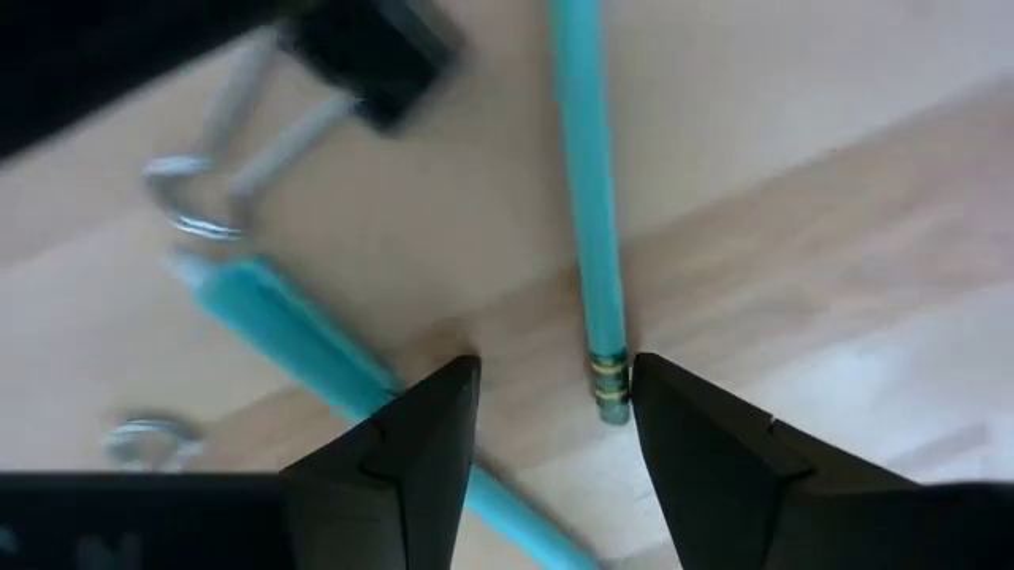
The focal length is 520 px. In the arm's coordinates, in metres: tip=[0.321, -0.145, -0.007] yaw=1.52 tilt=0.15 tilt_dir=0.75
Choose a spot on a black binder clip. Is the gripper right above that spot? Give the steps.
Black binder clip: pixel (363, 59)
Spot straight below the gripper: (555, 372)
Gap right in the picture ≈ -0.032 m
Gap up in the picture ≈ 0.062 m
Picture right, in the arm's axes = (cos(yaw), sin(yaw)) = (cos(1.52), sin(1.52)) = (0.051, 0.999)
Picture up, in the arm's axes = (-sin(yaw), cos(yaw)) = (-0.999, 0.051)
Move = gap right * picture right + gap up * picture up = -0.032 * (0.051, 0.999) + 0.062 * (-0.999, 0.051) = (-0.064, -0.029) m
Target = tip + move = (0.321, -0.145) + (-0.064, -0.029) = (0.257, -0.174) m
Length of the move = sqrt((-0.064)^2 + (-0.029)^2) = 0.070 m
Lined up (within 0.02 m)? 0.070 >= 0.02, so no
